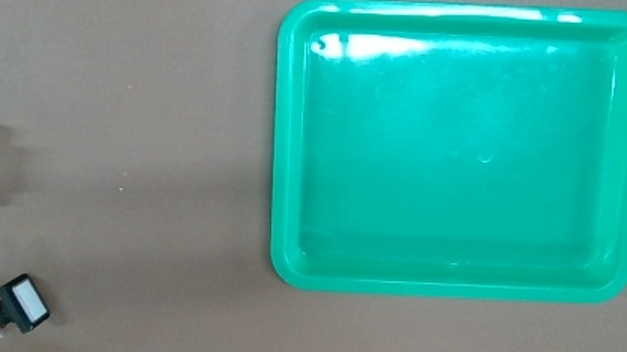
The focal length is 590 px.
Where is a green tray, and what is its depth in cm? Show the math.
Position in the image: (463, 143)
Opposite edges: (457, 295), (470, 5)
Size in the image = sqrt((470 - 457)**2 + (295 - 5)**2) = 290 px
True size ~ 26.0 cm
Depth = focal length * true size / size in the image = 590 * 26.0 / 290 = 52.9 cm
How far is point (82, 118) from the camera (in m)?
0.548
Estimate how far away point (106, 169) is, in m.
0.554
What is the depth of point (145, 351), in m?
0.579
